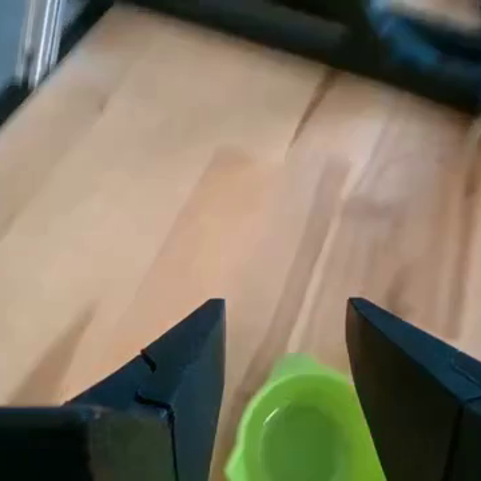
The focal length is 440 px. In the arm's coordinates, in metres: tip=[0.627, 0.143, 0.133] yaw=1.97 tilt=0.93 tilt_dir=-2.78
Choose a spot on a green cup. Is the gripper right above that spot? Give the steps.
Green cup: at (298, 426)
Going straight down, the gripper lands at: (258, 410)
Gap right in the image: about 0.020 m
Gap up in the image: about -0.005 m
Image right, in the arm's axes = (cos(yaw), sin(yaw)) = (cos(1.97), sin(1.97)) = (-0.389, 0.921)
Image up, in the arm's axes = (-sin(yaw), cos(yaw)) = (-0.921, -0.389)
Move = gap right * image right + gap up * image up = 0.020 * (-0.389, 0.921) + (-0.005) * (-0.921, -0.389) = (-0.003, 0.020) m
Goal = tip + move = (0.627, 0.143) + (-0.003, 0.020) = (0.624, 0.163) m
Distance to move = sqrt((-0.003)^2 + 0.020^2) = 0.02022 m
Lined up (within 0.02 m)? 0.02022 >= 0.02, so no
